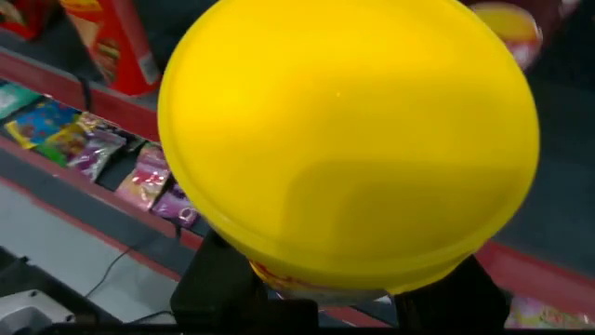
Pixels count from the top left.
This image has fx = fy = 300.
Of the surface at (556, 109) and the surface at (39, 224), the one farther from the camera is the surface at (39, 224).
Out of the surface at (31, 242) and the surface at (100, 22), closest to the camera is the surface at (100, 22).
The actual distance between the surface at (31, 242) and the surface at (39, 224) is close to 0.070 m.
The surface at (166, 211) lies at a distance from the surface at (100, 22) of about 0.513 m.
